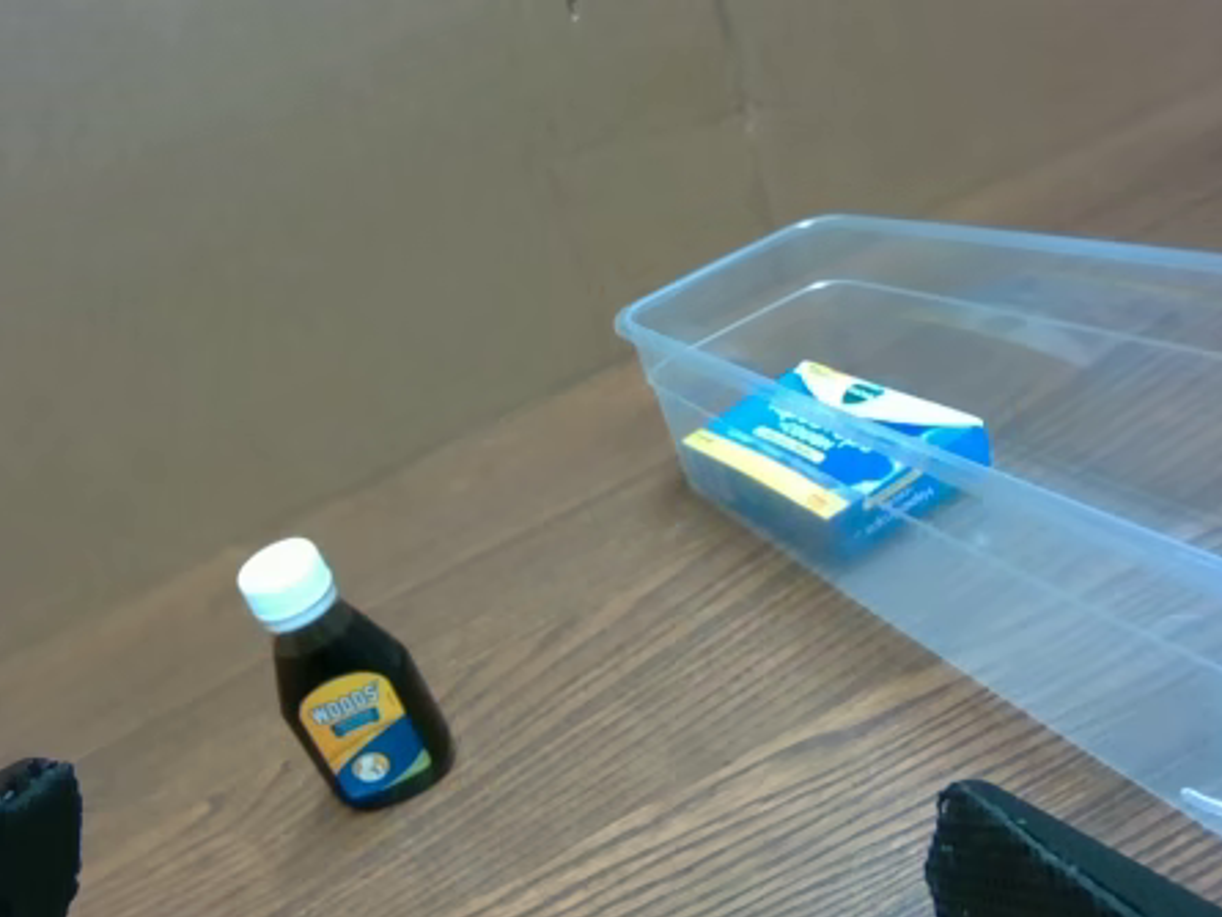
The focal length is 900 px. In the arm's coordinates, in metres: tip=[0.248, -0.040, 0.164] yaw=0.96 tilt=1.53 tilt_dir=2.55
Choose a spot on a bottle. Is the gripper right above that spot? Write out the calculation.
Bottle: pixel (363, 715)
Going straight down, the gripper lands: below the image
Error right in the image ~ -0.100 m
Error up in the image ~ 0.180 m
Image right, in the arm's axes = (cos(yaw), sin(yaw)) = (cos(0.96), sin(0.96)) = (0.574, 0.819)
Image up, in the arm's axes = (-sin(yaw), cos(yaw)) = (-0.819, 0.574)
Move = error right * image right + error up * image up = -0.100 * (0.574, 0.819) + 0.180 * (-0.819, 0.574) = (-0.205, 0.021) m
New position = tip + move = (0.248, -0.040) + (-0.205, 0.021) = (0.043, -0.019) m
Distance to move = sqrt((-0.205)**2 + 0.021**2) = 0.206 m
Lined up (within 0.02 m)? 0.206 >= 0.02, so no
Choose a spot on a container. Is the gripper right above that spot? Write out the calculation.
Container: pixel (1138, 577)
Going straight down, the gripper lands: below the image
Error right in the image ~ 0.125 m
Error up in the image ~ 0.105 m
Image right, in the arm's axes = (cos(yaw), sin(yaw)) = (cos(0.96), sin(0.96)) = (0.574, 0.819)
Image up, in the arm's axes = (-sin(yaw), cos(yaw)) = (-0.819, 0.574)
Move = error right * image right + error up * image up = 0.125 * (0.574, 0.819) + 0.105 * (-0.819, 0.574) = (-0.014, 0.163) m
New position = tip + move = (0.248, -0.040) + (-0.014, 0.163) = (0.234, 0.123) m
Distance to move = sqrt((-0.014)**2 + 0.163**2) = 0.164 m
Lined up (within 0.02 m)? 0.164 >= 0.02, so no
